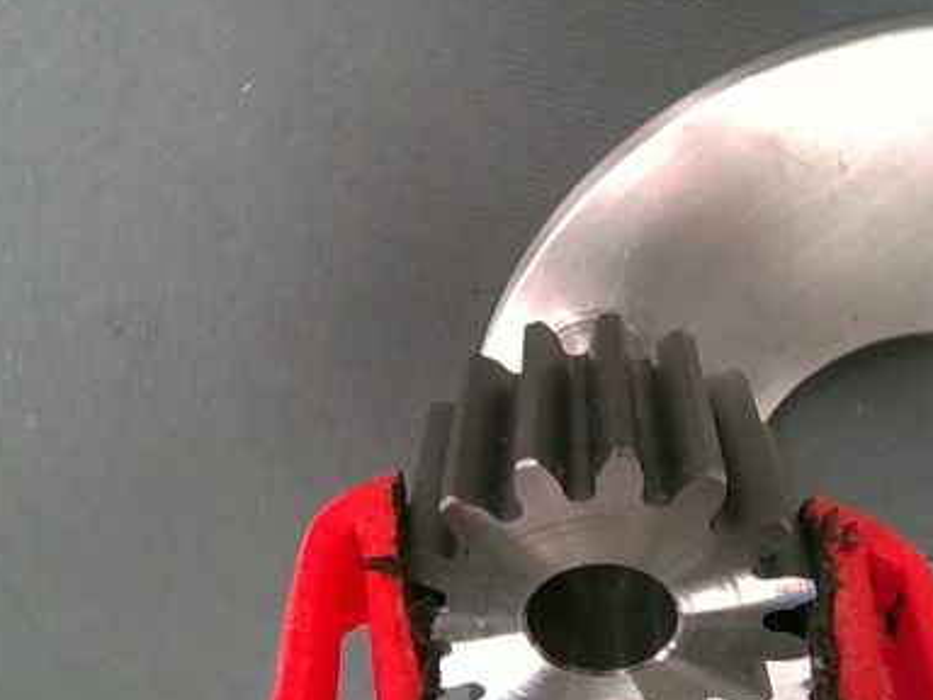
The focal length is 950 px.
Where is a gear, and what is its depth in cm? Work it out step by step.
Location: (598, 506)
Opposite edges: (430, 585), (781, 484)
Apparent span = sqrt((781 - 430)**2 + (585 - 484)**2) = 365 px
Actual span ~ 3.3 cm
Distance from the camera = focal length * actual span / apparent span = 950 * 3.3 / 365 = 8.6 cm
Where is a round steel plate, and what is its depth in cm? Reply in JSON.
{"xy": [873, 185], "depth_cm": 13.0}
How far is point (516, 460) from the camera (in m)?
0.082
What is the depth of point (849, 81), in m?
0.124
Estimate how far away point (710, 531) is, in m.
0.083
